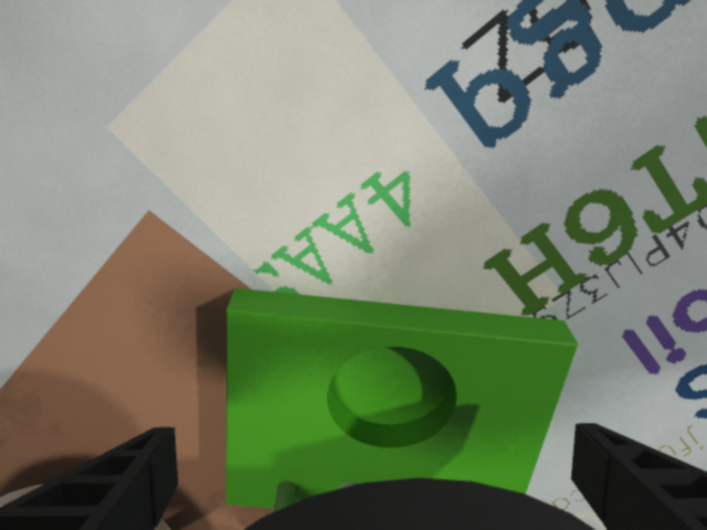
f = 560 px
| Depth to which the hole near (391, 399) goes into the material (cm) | 1.2 cm |
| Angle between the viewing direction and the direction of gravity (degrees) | 27 degrees |
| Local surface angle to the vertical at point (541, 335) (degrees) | 1 degree |
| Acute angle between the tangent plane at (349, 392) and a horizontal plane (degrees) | 0 degrees |
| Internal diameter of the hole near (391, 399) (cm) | 4.4 cm |
